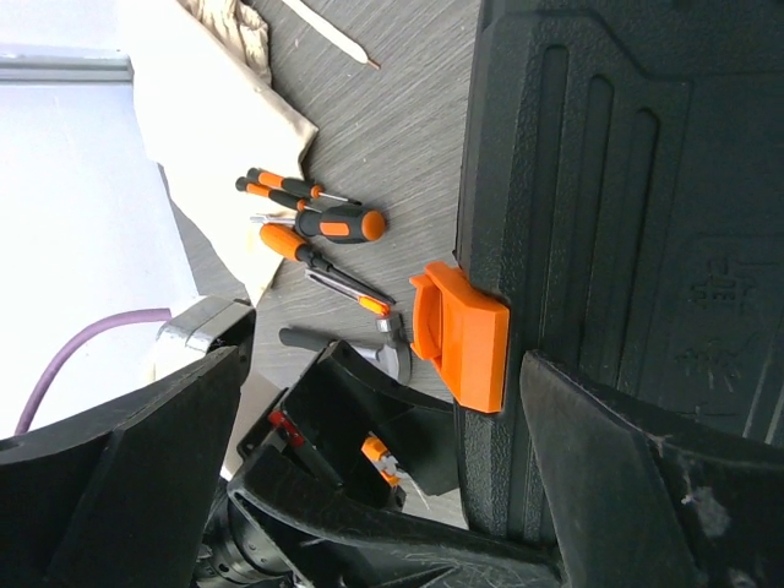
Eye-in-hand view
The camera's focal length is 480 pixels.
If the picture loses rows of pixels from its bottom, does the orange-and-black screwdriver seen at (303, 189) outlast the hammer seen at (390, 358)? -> yes
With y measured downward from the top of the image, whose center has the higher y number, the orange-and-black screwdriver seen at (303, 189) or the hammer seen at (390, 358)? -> the hammer
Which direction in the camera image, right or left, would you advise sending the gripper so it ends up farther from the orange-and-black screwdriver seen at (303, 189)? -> right
